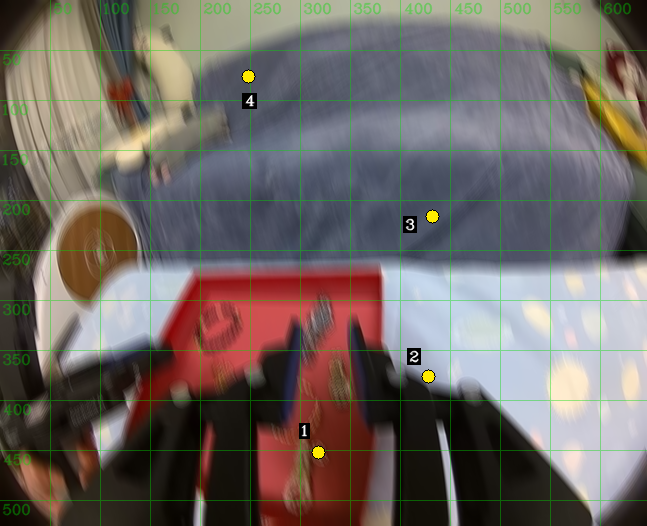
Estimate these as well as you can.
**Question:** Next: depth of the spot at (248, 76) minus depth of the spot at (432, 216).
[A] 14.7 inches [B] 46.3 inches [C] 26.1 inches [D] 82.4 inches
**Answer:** A

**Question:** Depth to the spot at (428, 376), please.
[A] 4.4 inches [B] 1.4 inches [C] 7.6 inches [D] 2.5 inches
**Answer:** C

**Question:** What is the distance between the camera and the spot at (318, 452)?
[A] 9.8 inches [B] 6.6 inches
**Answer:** B

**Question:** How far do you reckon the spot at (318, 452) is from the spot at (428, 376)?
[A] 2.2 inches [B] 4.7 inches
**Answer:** B

